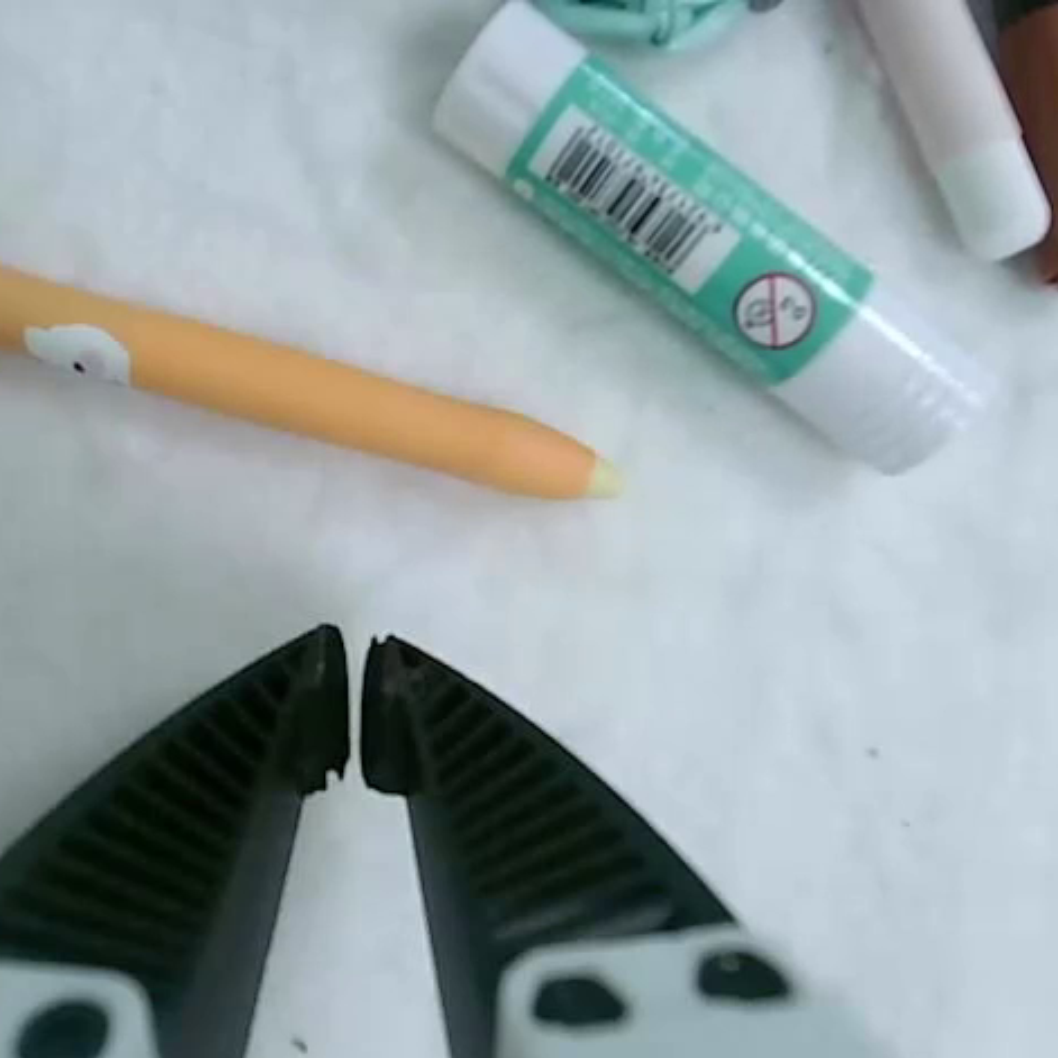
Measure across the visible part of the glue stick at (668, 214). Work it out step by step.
Actual size ≈ 8.9 cm
Edge pixels: (466, 55), (947, 435)
Size in the image = √((947 − 466)² + (435 − 55)²) = 613 px
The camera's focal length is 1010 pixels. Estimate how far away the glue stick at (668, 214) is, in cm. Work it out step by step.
Depth = focal length × actual size / size in the image = 1010 × 8.9 / 613 = 14.7 cm
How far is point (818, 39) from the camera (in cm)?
16.5
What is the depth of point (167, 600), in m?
0.144
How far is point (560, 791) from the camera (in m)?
0.105
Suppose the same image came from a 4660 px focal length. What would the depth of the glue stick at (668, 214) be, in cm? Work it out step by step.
Depth = focal length × actual size / size in the image = 4660 × 8.9 / 613 = 67.7 cm
